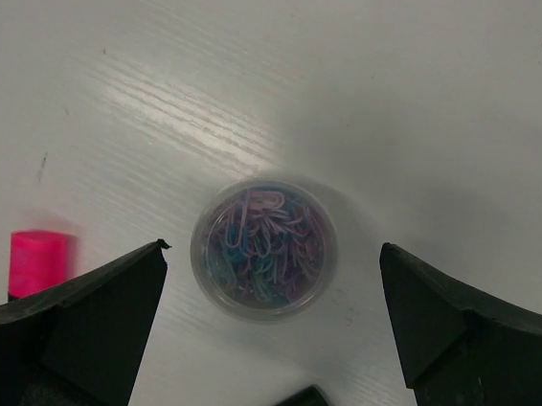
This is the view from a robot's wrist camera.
From the viewpoint of this photo, the spot at <417, 369> is 10.5 cm away.
The spot at <115, 187> is at a depth of 20.0 cm.
The camera is separated from the spot at <225, 334> by 20.8 cm.
The distance from the camera to the spot at <182, 281> is 20.5 cm.
Measured in 3D, the distance from the spot at <225, 334> to the spot at <432, 199> is 13.3 cm.
Measured from the camera, the spot at <432, 199> is 19.2 cm away.
The real-world distance between the spot at <115, 187> and the spot at <182, 281> is approximately 6.1 cm.
The image puts the spot at <271, 386> at a depth of 21.1 cm.
